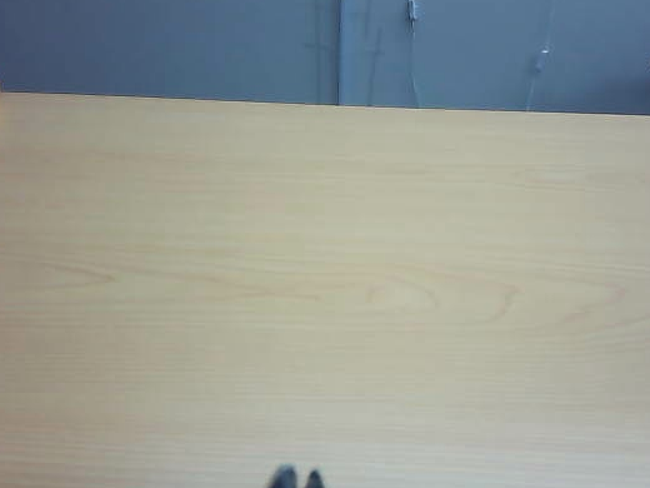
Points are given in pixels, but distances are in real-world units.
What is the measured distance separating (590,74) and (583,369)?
171.4cm

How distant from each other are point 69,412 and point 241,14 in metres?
1.66

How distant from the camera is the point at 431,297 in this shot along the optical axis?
36.5cm

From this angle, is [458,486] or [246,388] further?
[246,388]

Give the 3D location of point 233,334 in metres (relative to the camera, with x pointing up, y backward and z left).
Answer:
(-0.053, -0.334, 0.054)

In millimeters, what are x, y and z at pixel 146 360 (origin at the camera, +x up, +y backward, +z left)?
(-64, -316, 97)

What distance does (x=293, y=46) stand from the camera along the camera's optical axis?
5.896 ft

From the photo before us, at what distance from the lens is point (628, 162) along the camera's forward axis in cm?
55.7

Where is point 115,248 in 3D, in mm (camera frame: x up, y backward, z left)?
(-3, -415, 149)

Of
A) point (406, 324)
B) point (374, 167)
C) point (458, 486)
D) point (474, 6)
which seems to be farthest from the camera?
point (474, 6)

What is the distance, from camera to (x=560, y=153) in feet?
1.89

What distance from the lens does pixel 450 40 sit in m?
1.75

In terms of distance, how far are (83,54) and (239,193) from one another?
161.1 centimetres

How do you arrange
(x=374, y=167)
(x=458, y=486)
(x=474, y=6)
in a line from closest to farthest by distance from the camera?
(x=458, y=486)
(x=374, y=167)
(x=474, y=6)

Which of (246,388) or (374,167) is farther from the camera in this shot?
(374,167)

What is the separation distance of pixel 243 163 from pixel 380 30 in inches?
53.31

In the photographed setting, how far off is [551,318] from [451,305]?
62mm

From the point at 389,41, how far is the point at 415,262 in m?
1.51

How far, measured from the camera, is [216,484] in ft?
0.82

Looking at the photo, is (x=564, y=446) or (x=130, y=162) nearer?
(x=564, y=446)

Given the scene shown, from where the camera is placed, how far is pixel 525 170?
1.762ft

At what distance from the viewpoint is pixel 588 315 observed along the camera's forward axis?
1.141 ft

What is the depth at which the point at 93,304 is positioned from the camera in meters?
0.36
